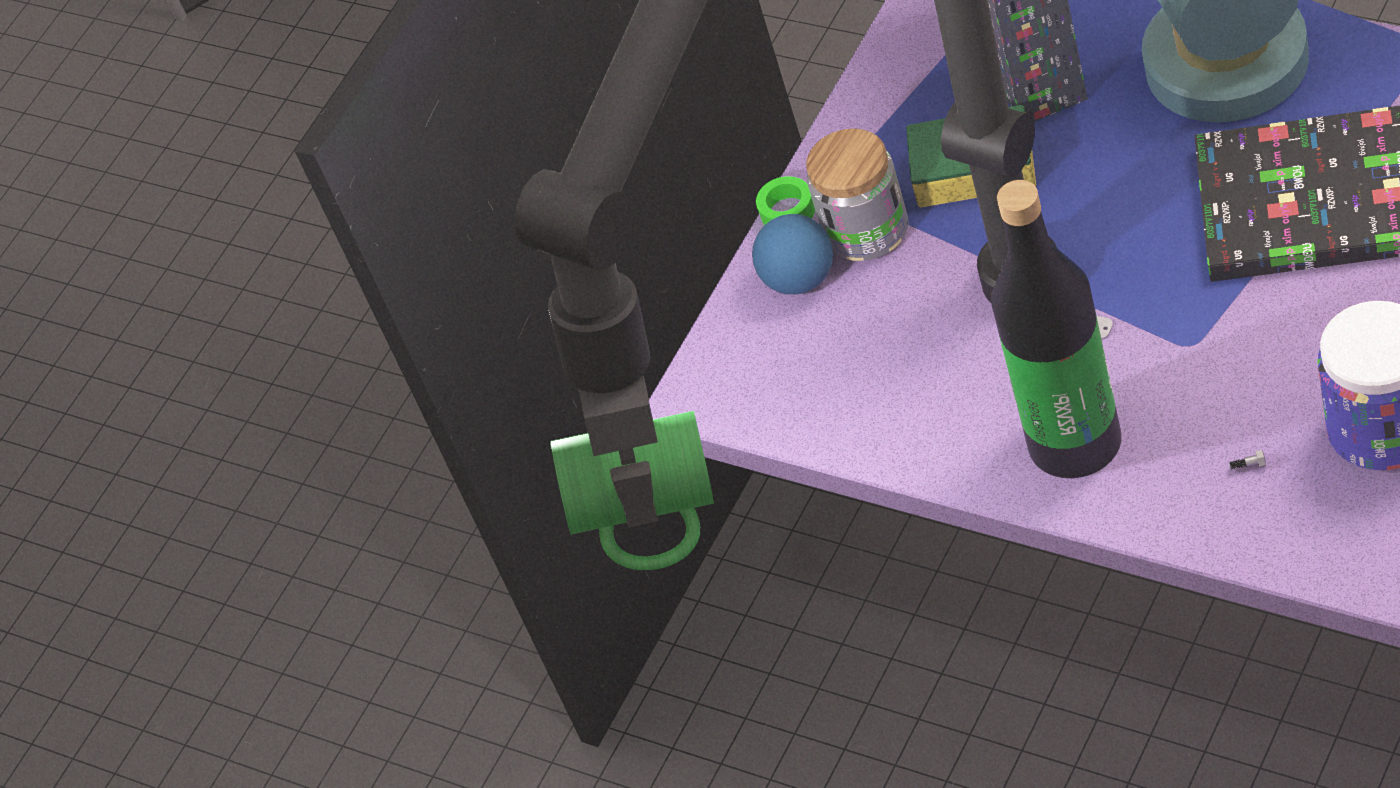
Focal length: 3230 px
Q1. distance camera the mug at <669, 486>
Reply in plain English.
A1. Its depth is about 7.3 feet.

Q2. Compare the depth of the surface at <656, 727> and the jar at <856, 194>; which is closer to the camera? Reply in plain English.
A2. The jar at <856, 194> is in front.

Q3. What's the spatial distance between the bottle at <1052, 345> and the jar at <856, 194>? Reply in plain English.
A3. Roughly 1.0 feet.

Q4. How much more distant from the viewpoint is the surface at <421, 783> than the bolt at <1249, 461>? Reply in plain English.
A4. About 2.5 feet further away.

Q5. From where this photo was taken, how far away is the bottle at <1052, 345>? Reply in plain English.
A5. Depth: 8.0 feet.

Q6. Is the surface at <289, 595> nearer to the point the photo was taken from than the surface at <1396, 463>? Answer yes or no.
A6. No

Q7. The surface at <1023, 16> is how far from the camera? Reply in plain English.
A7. About 8.9 feet.

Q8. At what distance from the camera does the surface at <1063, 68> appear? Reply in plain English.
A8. That's 9.1 feet.

